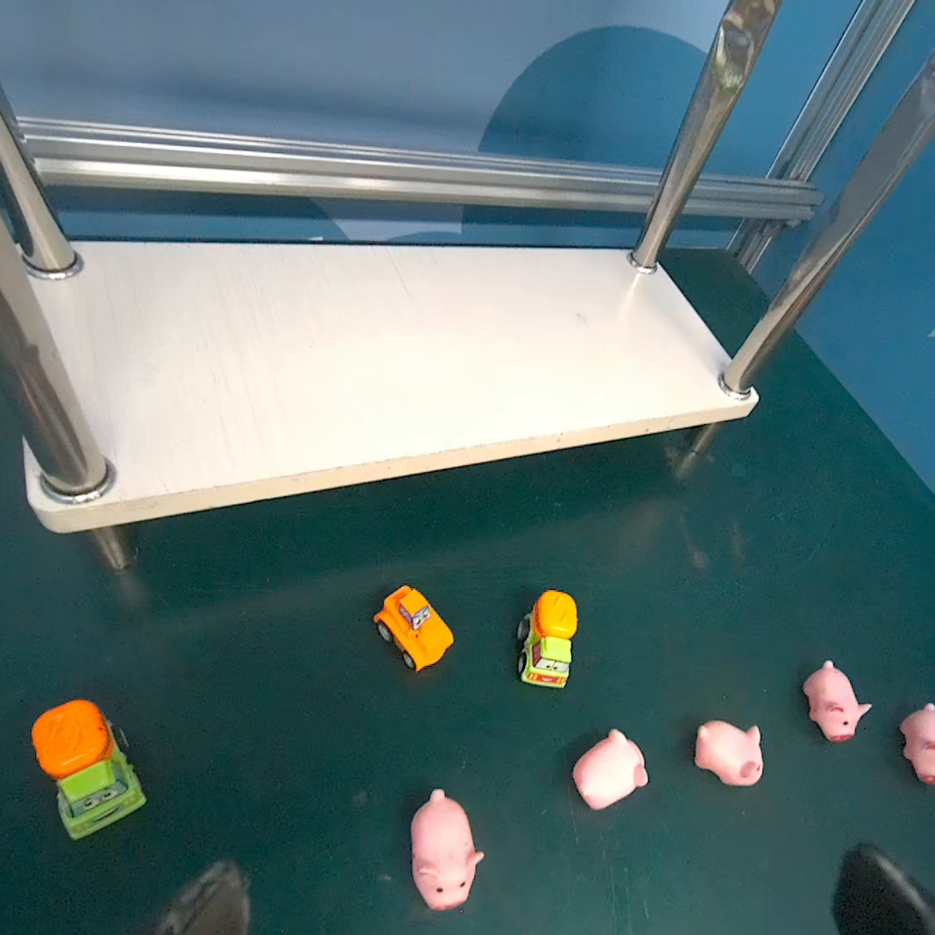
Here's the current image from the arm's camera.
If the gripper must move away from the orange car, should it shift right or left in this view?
Right.
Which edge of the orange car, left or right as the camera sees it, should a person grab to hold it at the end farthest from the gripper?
Left.
